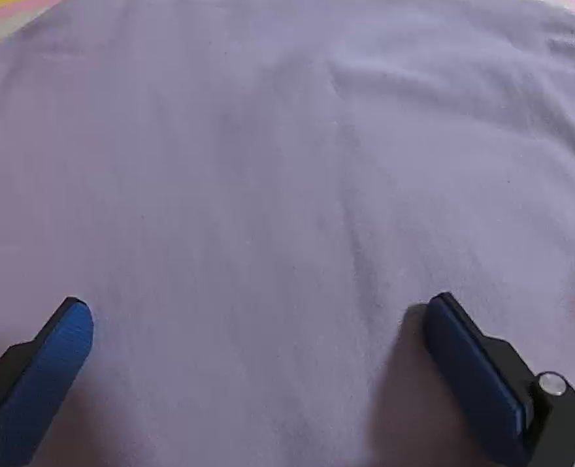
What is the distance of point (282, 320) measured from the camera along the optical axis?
12.7cm

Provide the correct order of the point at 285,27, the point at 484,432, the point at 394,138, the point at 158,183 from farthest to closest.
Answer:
the point at 285,27, the point at 394,138, the point at 158,183, the point at 484,432

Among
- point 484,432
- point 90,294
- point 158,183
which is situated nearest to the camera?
point 484,432

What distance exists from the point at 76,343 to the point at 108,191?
0.062 metres

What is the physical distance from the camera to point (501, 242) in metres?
0.145

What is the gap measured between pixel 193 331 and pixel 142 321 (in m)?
0.017

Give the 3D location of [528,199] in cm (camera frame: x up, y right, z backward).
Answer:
(1.2, 10.8, -15.7)

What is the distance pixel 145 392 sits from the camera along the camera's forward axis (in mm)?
111

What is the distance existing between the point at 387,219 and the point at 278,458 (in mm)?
90

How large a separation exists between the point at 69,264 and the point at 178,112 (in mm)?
76

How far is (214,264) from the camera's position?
0.133 meters

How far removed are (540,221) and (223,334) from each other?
138 millimetres

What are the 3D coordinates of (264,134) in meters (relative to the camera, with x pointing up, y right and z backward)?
(0.039, -0.009, -0.158)

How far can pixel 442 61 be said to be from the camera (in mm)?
191

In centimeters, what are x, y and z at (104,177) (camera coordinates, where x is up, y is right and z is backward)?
(2.0, -6.9, -14.2)

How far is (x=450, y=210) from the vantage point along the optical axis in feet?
0.492

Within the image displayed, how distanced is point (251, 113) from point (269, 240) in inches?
2.27

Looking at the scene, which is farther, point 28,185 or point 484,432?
point 28,185

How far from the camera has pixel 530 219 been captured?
152 mm

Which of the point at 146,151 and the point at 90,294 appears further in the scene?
the point at 146,151

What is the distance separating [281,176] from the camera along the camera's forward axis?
0.493 ft

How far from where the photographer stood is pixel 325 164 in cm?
15.5

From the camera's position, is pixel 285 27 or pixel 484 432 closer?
pixel 484 432
